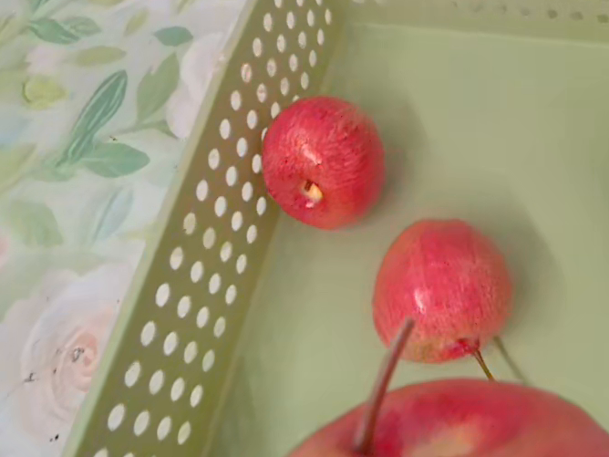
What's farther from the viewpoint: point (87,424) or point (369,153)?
point (369,153)

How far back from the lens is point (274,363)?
32.2 centimetres

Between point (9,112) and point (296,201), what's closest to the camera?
point (296,201)

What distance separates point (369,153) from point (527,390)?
21.9 centimetres

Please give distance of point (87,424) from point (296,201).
11.9 centimetres

